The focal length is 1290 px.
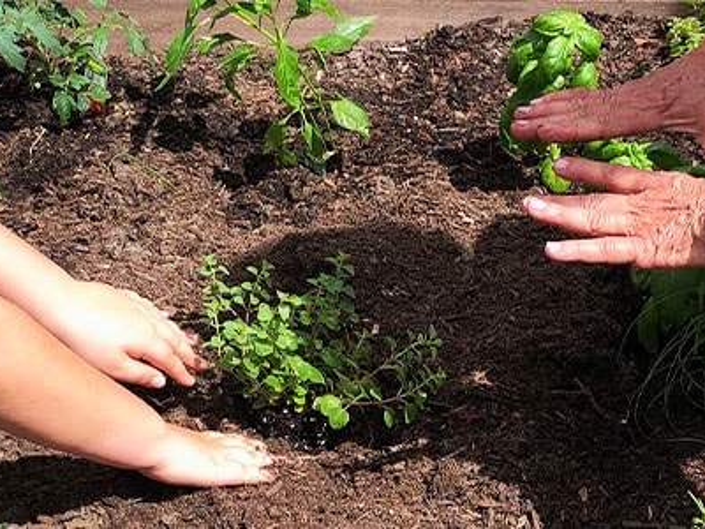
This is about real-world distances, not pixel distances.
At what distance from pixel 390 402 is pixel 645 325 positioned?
53cm

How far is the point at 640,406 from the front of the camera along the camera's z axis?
2.60 m

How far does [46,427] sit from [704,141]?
1.42 meters

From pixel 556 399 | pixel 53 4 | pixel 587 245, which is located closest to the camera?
pixel 587 245

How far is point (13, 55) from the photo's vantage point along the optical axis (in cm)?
294

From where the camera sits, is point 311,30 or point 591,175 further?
point 311,30

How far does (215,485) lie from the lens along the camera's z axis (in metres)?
2.40

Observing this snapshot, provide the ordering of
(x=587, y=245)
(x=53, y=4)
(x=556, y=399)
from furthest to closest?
(x=53, y=4)
(x=556, y=399)
(x=587, y=245)

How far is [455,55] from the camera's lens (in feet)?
11.6

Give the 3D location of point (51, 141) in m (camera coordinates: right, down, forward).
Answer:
(-0.75, -0.31, 3.19)

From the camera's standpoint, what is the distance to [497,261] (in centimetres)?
291

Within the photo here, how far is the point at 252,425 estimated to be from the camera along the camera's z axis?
2591mm

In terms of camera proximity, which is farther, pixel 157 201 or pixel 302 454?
pixel 157 201

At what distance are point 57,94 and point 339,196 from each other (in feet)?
2.40

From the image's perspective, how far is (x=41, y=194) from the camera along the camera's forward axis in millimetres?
3053

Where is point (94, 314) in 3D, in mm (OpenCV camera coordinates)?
(-489, 95, 2425)

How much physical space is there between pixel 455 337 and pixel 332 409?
1.50 feet

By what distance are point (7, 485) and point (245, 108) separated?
128cm

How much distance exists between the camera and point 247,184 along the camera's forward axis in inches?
123

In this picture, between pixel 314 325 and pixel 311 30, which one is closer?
pixel 314 325

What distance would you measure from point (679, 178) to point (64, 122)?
155 centimetres

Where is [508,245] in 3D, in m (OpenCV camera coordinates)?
(0.35, -0.04, 2.96)

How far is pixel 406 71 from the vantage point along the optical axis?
11.5ft
